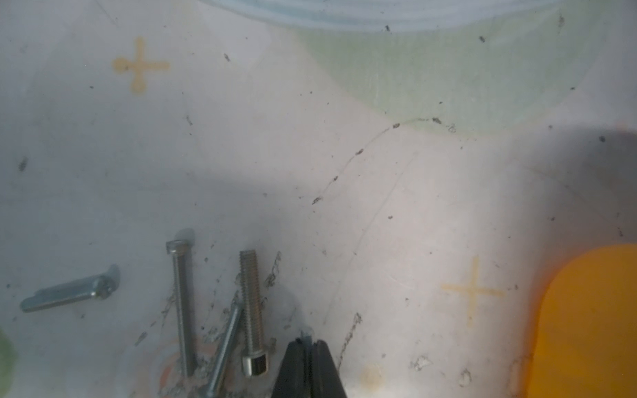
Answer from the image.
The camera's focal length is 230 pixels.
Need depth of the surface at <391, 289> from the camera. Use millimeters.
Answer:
110 millimetres
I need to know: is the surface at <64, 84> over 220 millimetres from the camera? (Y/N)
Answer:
N
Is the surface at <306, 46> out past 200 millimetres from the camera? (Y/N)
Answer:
N
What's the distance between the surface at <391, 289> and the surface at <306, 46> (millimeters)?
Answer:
115 millimetres
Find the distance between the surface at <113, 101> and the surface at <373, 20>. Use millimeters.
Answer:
126 millimetres
